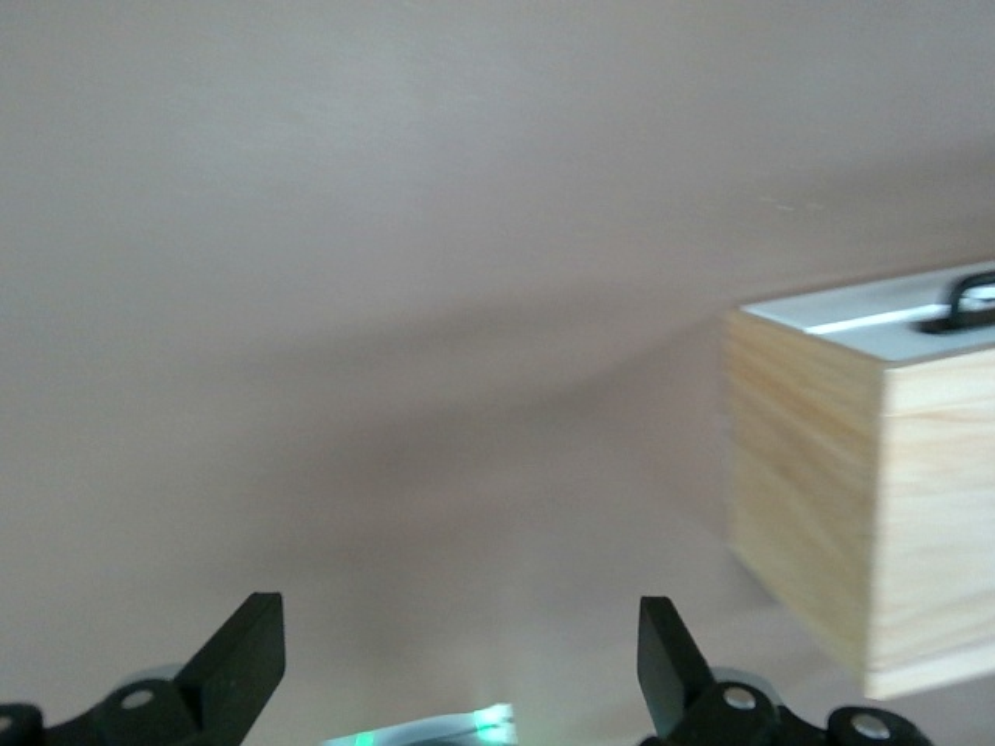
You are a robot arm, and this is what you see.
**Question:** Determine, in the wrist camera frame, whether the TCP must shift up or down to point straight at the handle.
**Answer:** up

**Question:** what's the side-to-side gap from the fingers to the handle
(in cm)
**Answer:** 31.8 right

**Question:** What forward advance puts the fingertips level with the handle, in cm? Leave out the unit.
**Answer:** 24.8

